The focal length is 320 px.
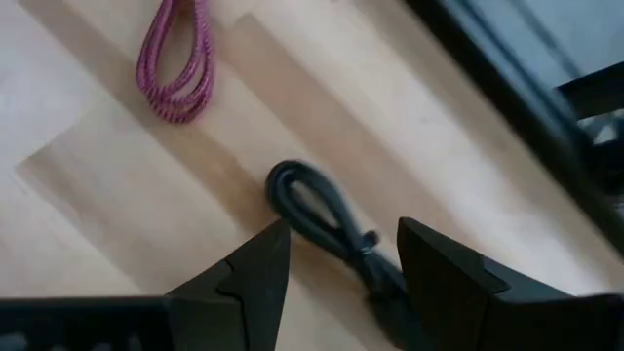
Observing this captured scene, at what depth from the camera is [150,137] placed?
0.416 ft

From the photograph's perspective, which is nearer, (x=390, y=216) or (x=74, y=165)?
(x=74, y=165)

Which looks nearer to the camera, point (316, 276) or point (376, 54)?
point (316, 276)

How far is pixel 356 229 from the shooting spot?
137 mm

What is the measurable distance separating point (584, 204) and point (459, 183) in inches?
3.29

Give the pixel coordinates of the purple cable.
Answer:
(176, 63)

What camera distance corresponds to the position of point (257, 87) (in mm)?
141

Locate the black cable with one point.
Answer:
[323,219]

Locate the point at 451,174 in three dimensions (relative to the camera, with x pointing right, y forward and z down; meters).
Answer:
(0.068, 0.164, -0.001)

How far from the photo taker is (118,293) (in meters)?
0.118

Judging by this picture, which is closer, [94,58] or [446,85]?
[94,58]

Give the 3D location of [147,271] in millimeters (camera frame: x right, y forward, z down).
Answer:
(-66, 121, 36)

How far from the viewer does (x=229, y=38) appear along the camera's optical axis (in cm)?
14.0

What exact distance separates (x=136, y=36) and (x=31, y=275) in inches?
3.84

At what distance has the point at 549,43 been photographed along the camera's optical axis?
0.190 m

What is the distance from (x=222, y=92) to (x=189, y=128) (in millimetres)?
21

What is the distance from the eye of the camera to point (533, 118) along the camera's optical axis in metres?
0.170

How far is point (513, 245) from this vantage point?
0.556ft

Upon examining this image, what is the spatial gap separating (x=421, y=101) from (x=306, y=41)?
0.065m
